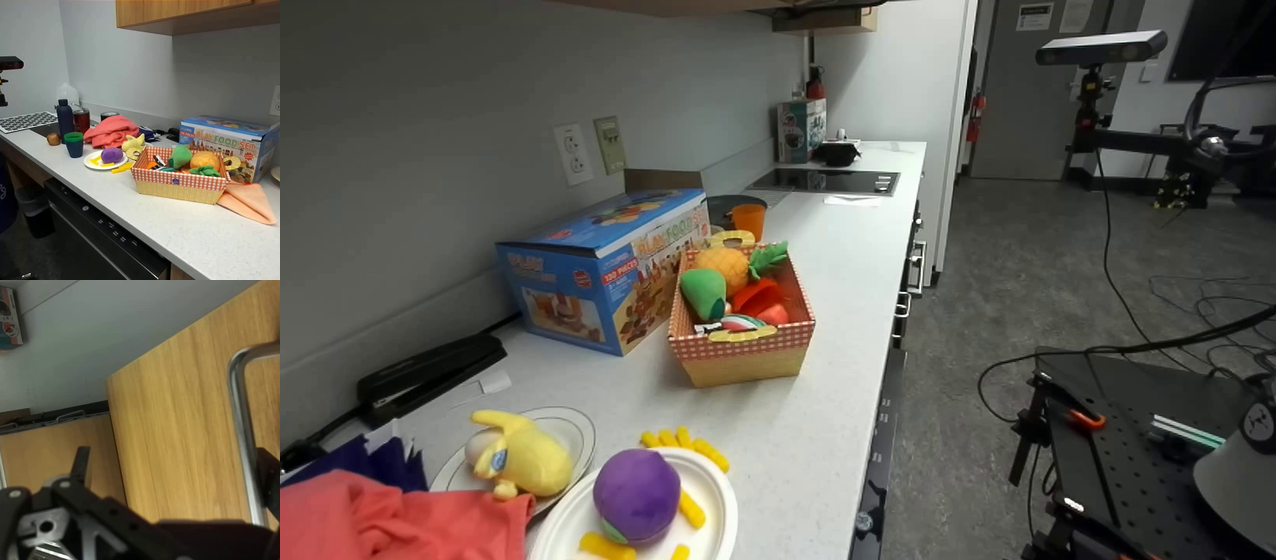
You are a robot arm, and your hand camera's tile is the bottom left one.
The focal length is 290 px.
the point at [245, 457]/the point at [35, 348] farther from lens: The point at [35, 348]
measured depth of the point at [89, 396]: 106 cm
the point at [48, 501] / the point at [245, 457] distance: 11 cm
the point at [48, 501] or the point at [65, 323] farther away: The point at [65, 323]
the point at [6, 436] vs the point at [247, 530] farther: The point at [6, 436]
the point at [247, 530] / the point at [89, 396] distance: 100 cm
